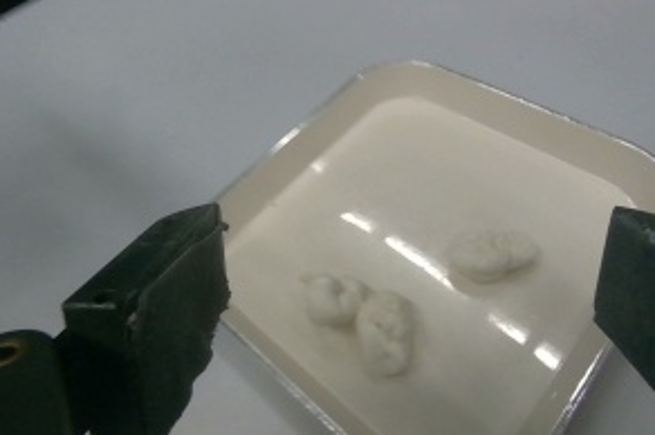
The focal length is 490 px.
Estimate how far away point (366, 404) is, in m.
0.16
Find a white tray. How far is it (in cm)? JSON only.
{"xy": [427, 158], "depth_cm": 22.3}
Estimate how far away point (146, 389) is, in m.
0.07
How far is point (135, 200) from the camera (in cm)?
23.9
